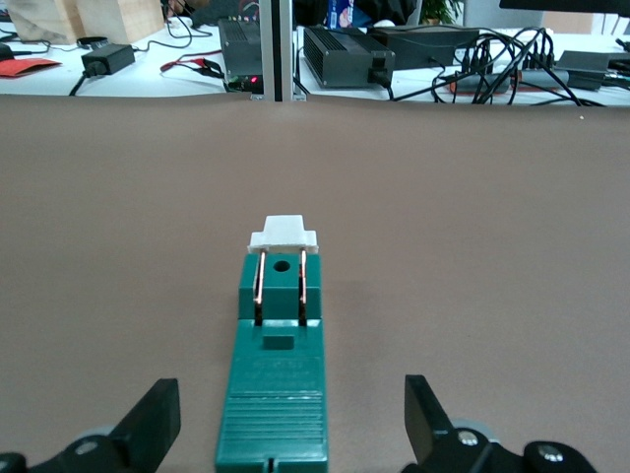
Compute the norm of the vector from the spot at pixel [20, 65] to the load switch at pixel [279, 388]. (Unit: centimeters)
77.9
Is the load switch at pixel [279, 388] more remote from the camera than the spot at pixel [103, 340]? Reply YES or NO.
NO.
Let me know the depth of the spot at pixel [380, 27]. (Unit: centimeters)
75.2
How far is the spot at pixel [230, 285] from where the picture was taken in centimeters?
25.5
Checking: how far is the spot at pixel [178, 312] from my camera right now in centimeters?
23.4
